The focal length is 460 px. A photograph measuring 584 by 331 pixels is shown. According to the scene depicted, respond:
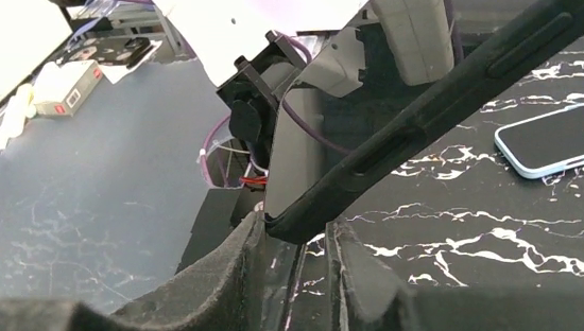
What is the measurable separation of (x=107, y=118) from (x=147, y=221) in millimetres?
252

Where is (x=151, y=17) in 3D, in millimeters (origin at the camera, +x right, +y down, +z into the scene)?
(-267, -283, 895)

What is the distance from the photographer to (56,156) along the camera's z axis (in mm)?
672

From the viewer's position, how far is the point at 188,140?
2.050 feet

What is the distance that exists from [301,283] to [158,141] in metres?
0.319

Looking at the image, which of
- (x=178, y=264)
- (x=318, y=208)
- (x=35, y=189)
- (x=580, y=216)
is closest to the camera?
(x=318, y=208)

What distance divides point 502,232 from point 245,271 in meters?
0.369

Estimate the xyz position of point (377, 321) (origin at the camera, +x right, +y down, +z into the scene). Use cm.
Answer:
(0.8, 1.5, 4.3)

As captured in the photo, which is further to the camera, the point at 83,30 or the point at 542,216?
the point at 83,30

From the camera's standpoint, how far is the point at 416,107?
0.333ft

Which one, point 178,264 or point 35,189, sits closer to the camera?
point 178,264

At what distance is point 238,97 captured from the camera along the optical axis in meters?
0.444

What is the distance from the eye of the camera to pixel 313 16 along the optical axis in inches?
28.52

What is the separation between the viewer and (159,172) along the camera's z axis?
592 mm

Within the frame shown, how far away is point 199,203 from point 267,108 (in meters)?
0.158

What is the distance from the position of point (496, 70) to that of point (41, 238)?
0.581m

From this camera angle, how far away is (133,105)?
723 mm

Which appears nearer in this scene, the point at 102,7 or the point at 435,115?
the point at 435,115

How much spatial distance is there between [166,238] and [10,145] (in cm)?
37.8

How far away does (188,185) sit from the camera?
0.561 m

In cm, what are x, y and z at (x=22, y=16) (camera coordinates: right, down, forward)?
(-100.4, -55.9, 177.4)

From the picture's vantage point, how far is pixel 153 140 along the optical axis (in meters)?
0.643

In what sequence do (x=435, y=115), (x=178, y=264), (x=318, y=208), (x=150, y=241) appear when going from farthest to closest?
(x=150, y=241)
(x=178, y=264)
(x=318, y=208)
(x=435, y=115)
